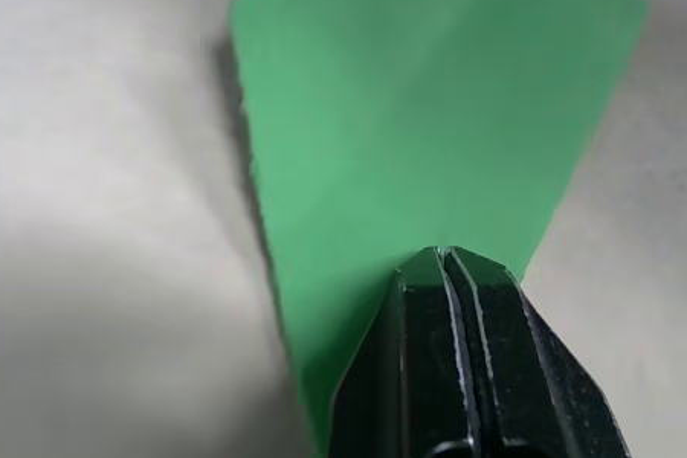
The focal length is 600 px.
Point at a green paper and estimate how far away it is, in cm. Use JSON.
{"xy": [434, 61], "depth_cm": 12.0}
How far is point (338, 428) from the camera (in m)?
0.063
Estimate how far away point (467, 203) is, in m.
0.108
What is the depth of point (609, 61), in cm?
13.6
